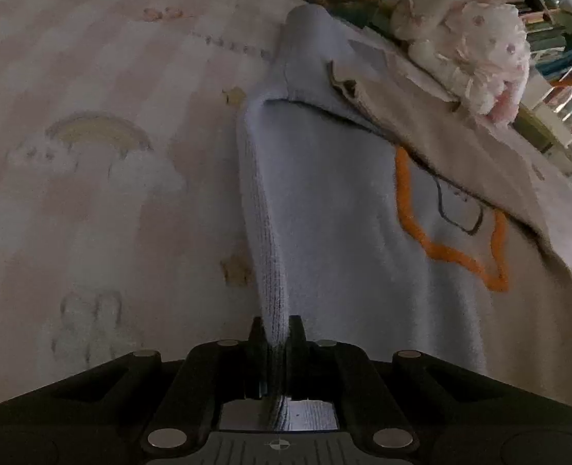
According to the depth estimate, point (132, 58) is 24.6 centimeters from the camera.
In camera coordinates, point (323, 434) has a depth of 6.0 centimeters.
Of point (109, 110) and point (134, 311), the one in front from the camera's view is point (134, 311).
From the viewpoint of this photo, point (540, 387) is 22.6 centimeters away.
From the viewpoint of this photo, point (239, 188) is 22.5 centimeters away.
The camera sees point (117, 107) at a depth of 21.6 centimeters.
